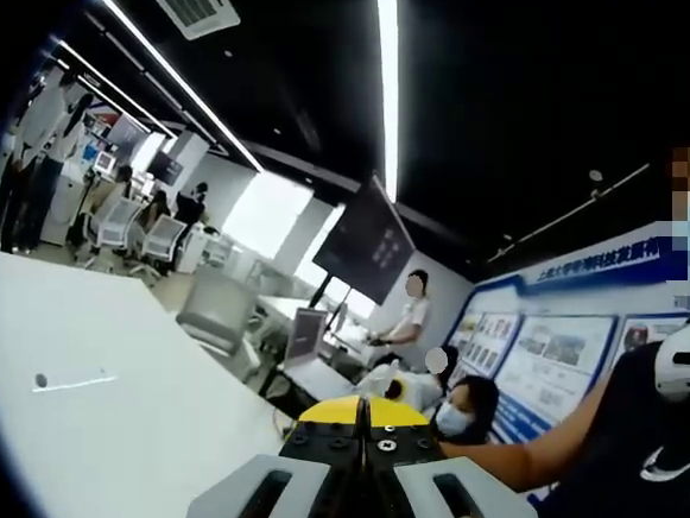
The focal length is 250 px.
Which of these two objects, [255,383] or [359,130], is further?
[359,130]

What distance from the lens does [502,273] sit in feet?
10.59

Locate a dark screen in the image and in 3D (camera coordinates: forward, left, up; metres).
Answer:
[366,242], at (0.915, -0.078, 0.058)

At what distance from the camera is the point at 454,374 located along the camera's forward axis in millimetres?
2702

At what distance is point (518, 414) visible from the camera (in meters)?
1.16

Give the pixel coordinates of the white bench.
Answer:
(101, 385)

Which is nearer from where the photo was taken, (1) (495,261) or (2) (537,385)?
(2) (537,385)

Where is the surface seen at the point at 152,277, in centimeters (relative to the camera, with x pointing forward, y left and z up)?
(267.9, 263.3, -18.0)

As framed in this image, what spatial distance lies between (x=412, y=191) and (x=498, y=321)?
6.896ft

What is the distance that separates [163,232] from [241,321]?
187.4cm

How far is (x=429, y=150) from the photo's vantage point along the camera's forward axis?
2404 millimetres

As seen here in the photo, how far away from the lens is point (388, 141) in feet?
6.71

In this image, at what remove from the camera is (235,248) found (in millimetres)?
4520

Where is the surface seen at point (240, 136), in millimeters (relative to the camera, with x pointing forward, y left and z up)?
(4441, 2187, 2563)

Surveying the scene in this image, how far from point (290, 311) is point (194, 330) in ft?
3.66

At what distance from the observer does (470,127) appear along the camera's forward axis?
1.77m

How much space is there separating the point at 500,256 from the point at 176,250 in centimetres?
479.2

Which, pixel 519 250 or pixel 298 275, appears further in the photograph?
pixel 298 275

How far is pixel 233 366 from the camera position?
55.80 inches
